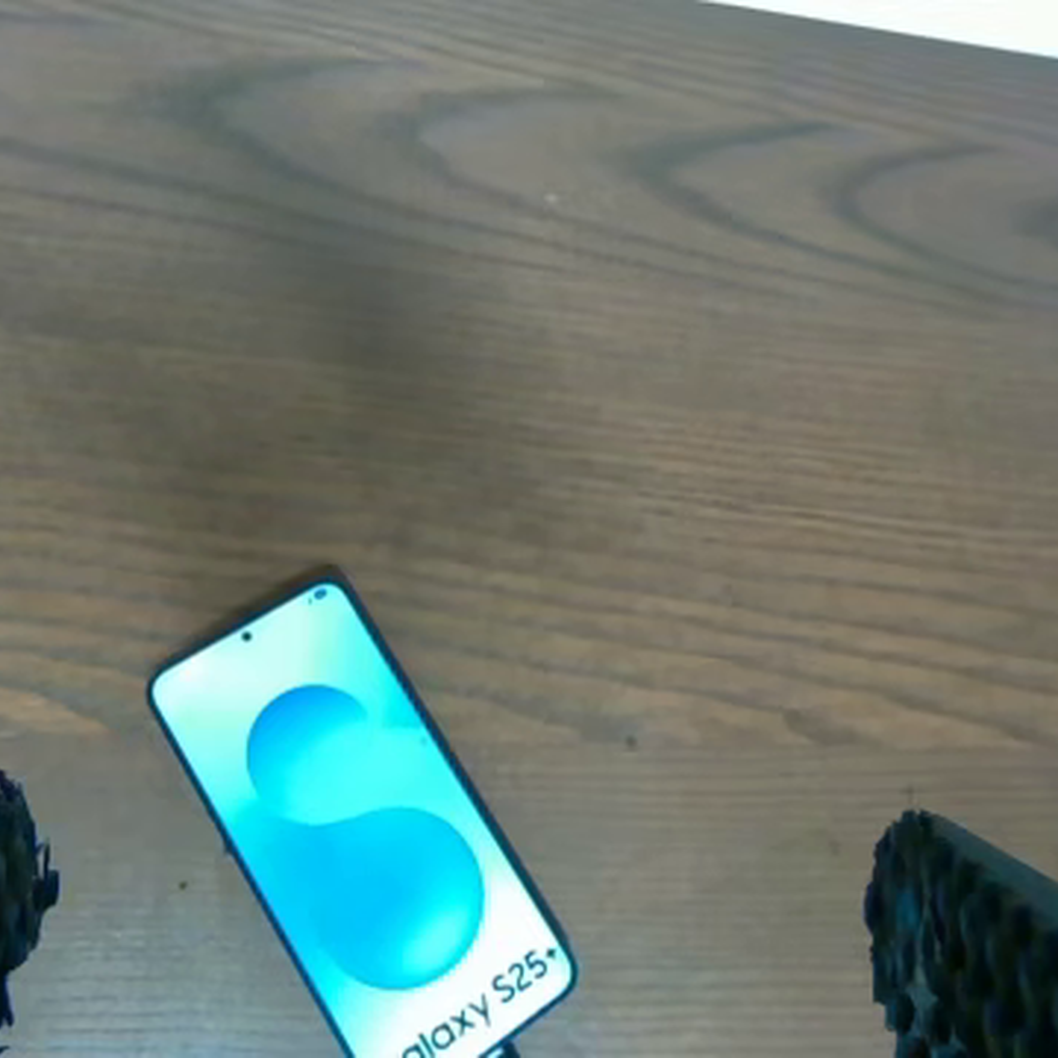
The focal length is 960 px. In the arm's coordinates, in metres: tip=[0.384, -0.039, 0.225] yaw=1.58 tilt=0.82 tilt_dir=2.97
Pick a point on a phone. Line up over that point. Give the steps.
Phone: pixel (380, 865)
Going straight down, the gripper lands at: (314, 867)
Error right in the image ≈ 0.021 m
Error up in the image ≈ 0.001 m
Image right, in the arm's axes = (cos(yaw), sin(yaw)) = (cos(1.58), sin(1.58)) = (-0.009, 1.000)
Image up, in the arm's axes = (-sin(yaw), cos(yaw)) = (-1.000, -0.009)
Move = error right × image right + error up × image up = 0.021 × (-0.009, 1.000) + 0.001 × (-1.000, -0.009) = (-0.001, 0.021) m
Goal = tip + move = (0.384, -0.039) + (-0.001, 0.021) = (0.383, -0.018) m
Distance to move = √((-0.001)² + 0.021²) = 0.021 m
Lined up already (within 0.02 m)? 0.021 ≥ 0.02, so no
